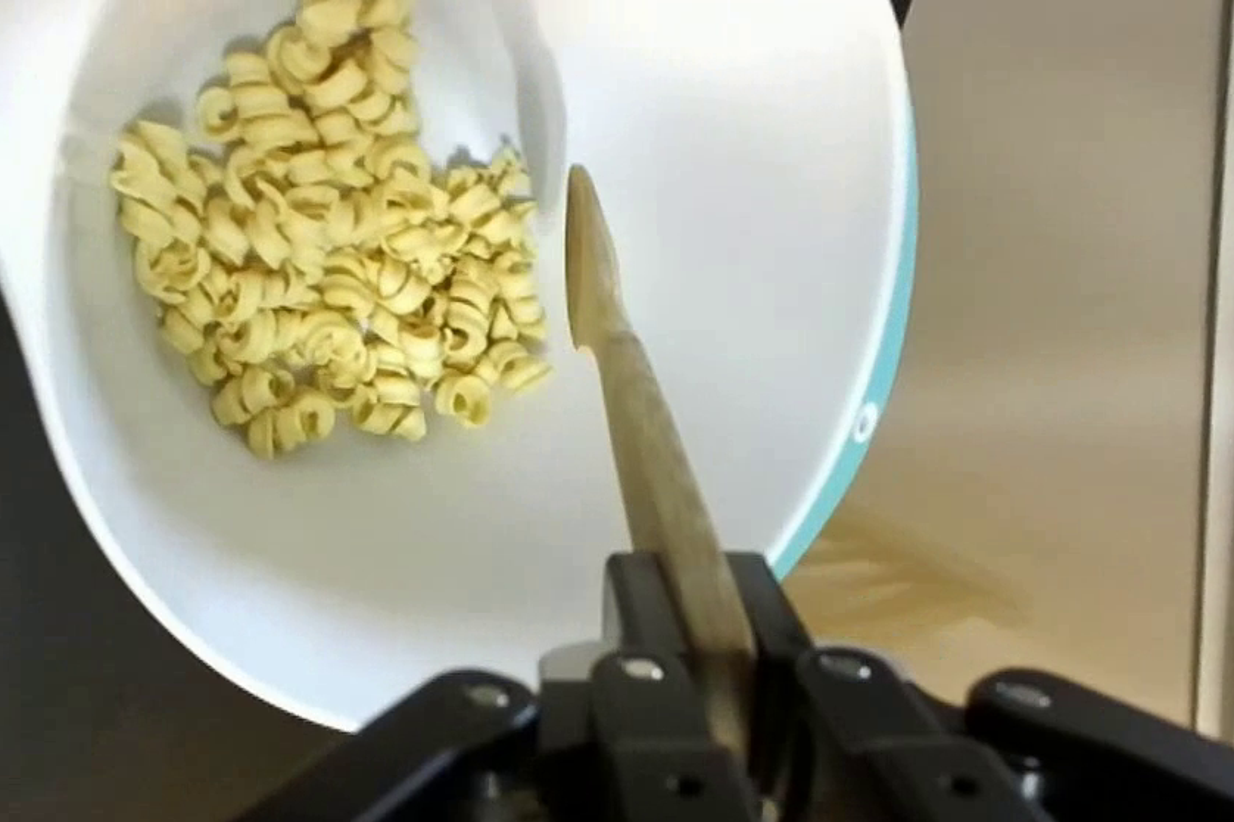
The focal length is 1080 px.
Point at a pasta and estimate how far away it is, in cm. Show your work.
Pixel: (332, 255)
Endpoints: (218, 81), (465, 426)
Apparent size = √((465 - 218)² + (426 - 81)²) = 424 px
True size ≈ 15.9 cm
Distance = focal length · true size / apparent size = 1080 · 15.9 / 424 = 40.5 cm
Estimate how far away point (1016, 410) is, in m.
0.899
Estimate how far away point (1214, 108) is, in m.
0.655
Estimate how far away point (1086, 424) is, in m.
0.856
